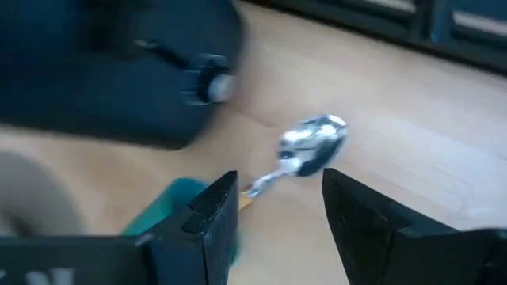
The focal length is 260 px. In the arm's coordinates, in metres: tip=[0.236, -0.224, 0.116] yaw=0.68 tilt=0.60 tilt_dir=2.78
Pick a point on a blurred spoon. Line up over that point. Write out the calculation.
Blurred spoon: pixel (305, 150)
Spot straight below the gripper: (309, 182)
Offset right in the image ≈ -0.002 m
Offset up in the image ≈ 0.026 m
Image right, in the arm's axes = (cos(yaw), sin(yaw)) = (cos(0.68), sin(0.68)) = (0.778, 0.629)
Image up, in the arm's axes = (-sin(yaw), cos(yaw)) = (-0.629, 0.778)
Move = offset right × image right + offset up × image up = -0.002 × (0.778, 0.629) + 0.026 × (-0.629, 0.778) = (-0.018, 0.019) m
Goal = tip + move = (0.236, -0.224) + (-0.018, 0.019) = (0.218, -0.205) m
Length of the move = √((-0.018)² + 0.019²) = 0.026 m
Lined up before moving (within 0.02 m)? 0.026 ≥ 0.02, so no
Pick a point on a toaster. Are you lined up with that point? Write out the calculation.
Toaster: pixel (103, 64)
Spot straight below the gripper: (309, 182)
Offset right in the image ≈ -0.075 m
Offset up in the image ≈ 0.053 m
Image right, in the arm's axes = (cos(yaw), sin(yaw)) = (cos(0.68), sin(0.68)) = (0.778, 0.629)
Image up, in the arm's axes = (-sin(yaw), cos(yaw)) = (-0.629, 0.778)
Move = offset right × image right + offset up × image up = -0.075 × (0.778, 0.629) + 0.053 × (-0.629, 0.778) = (-0.092, -0.006) m
Goal = tip + move = (0.236, -0.224) + (-0.092, -0.006) = (0.144, -0.230) m
Length of the move = √((-0.092)² + (-0.006)²) = 0.092 m
Lined up (within 0.02 m)? 0.092 ≥ 0.02, so no
